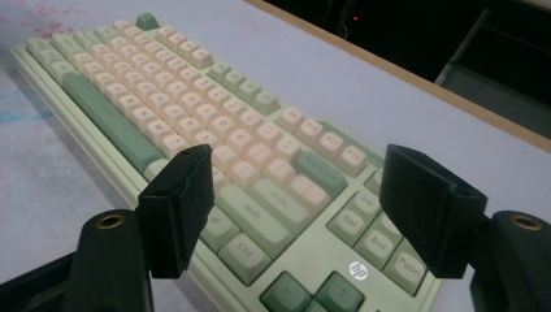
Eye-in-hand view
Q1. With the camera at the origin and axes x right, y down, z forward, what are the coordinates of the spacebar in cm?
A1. [-9.1, -0.7, 18.2]

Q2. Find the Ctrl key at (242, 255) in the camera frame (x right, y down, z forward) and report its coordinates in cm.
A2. [-1.6, 5.0, 14.2]

